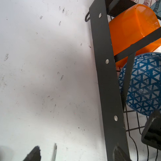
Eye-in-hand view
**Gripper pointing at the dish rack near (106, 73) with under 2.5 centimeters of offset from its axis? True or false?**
false

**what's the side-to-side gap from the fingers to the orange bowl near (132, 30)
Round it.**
right by 11 centimeters

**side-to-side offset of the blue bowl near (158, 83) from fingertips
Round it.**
right by 16 centimeters

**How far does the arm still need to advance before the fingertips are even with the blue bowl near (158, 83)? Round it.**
approximately 13 centimeters

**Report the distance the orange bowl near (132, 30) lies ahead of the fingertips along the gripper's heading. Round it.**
approximately 17 centimeters

